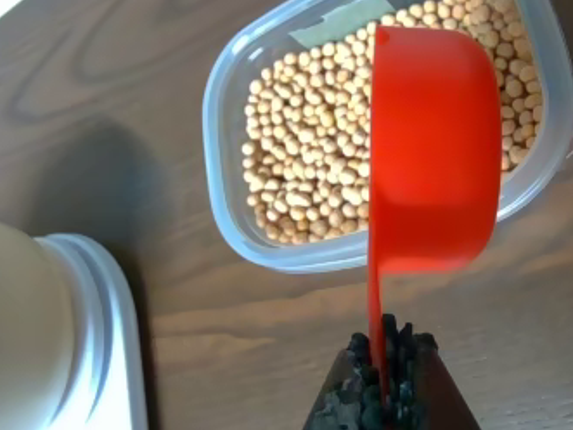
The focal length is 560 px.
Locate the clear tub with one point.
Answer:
[563, 70]

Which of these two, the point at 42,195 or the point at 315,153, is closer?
the point at 315,153

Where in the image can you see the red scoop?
[433,139]

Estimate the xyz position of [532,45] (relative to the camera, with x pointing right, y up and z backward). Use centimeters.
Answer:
(8.7, 6.0, -18.6)

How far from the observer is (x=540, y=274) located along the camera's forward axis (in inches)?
9.37

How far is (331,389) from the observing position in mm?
84

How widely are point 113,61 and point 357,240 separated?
303 millimetres

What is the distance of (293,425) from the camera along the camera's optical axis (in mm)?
309

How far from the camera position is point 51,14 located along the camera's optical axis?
1.655 feet

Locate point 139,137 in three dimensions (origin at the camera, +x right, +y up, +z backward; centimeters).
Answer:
(-10.2, 5.5, -41.5)

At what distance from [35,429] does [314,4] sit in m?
0.281

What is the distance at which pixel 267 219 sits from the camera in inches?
10.14

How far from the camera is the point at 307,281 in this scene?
0.314m

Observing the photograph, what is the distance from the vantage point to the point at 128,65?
1.417 ft

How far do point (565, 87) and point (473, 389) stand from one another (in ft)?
0.471

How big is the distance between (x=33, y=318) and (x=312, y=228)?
0.175 meters

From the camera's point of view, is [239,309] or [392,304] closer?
[392,304]

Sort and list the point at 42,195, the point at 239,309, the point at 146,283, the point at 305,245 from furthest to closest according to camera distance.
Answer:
the point at 42,195 → the point at 146,283 → the point at 239,309 → the point at 305,245

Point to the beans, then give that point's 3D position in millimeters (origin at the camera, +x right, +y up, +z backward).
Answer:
[298,139], at (6, 35, -260)

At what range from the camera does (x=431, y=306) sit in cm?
26.8
